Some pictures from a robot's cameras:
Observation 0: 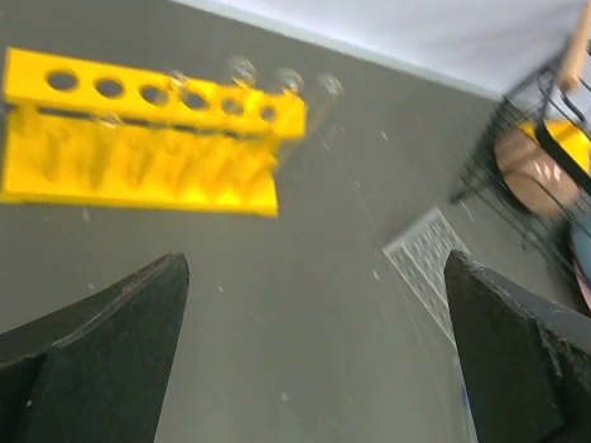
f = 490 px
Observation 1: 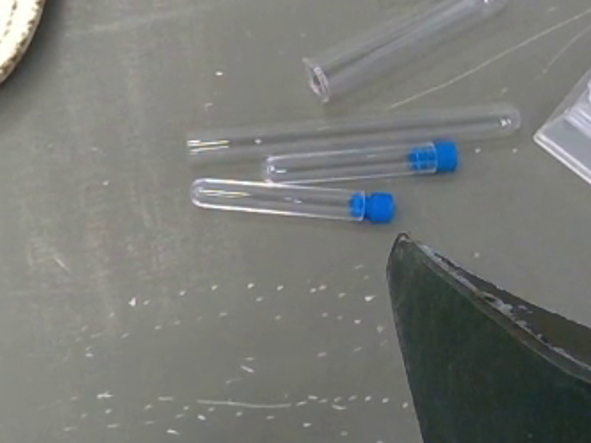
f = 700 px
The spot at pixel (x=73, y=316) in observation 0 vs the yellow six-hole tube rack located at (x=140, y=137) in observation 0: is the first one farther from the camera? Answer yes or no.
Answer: No
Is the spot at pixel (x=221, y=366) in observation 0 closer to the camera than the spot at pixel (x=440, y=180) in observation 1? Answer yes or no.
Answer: No
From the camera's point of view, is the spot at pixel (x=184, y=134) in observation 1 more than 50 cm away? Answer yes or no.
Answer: No
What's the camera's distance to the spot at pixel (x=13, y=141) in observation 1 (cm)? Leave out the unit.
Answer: 30.8
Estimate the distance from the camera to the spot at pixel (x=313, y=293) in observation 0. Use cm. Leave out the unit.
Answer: 47.6
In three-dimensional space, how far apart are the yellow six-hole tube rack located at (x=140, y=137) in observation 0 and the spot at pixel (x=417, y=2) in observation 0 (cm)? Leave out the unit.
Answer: 39.7
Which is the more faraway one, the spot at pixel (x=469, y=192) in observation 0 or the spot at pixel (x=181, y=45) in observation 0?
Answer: spot at pixel (x=469, y=192) in observation 0
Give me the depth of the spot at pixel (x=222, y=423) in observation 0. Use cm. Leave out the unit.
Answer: 39.6
